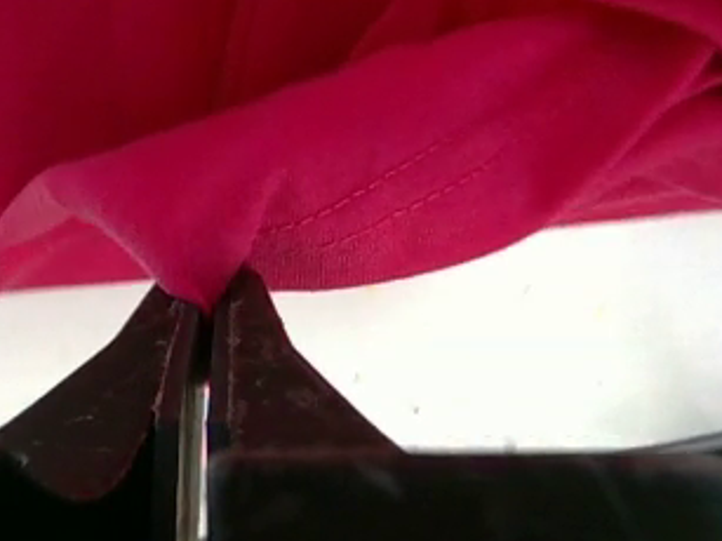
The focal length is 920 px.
**Question:** Find the distance between the spot at pixel (x=201, y=224) and the camera.
a. 204 mm b. 127 mm
**Answer:** b

**Question:** Can you tell if the spot at pixel (x=579, y=290) is closer to the camera than the spot at pixel (x=215, y=81)?
a. No b. Yes
**Answer:** a

**Question:** For the spot at pixel (x=262, y=205) and the spot at pixel (x=457, y=283), whose distance to the camera is larger?
a. the spot at pixel (x=262, y=205) b. the spot at pixel (x=457, y=283)
**Answer:** b

**Question:** Find the real distance, not the image one, between the spot at pixel (x=676, y=471) and the spot at pixel (x=579, y=290).
a. 355 mm b. 751 mm
**Answer:** a

**Question:** How far is the spot at pixel (x=676, y=471) from where the picture was taken?
a. 73 mm b. 36 mm c. 8 mm d. 17 mm
**Answer:** b

**Question:** How far is the spot at pixel (x=457, y=283) located from the spot at pixel (x=495, y=114)?
a. 111 mm b. 188 mm c. 65 mm
**Answer:** b

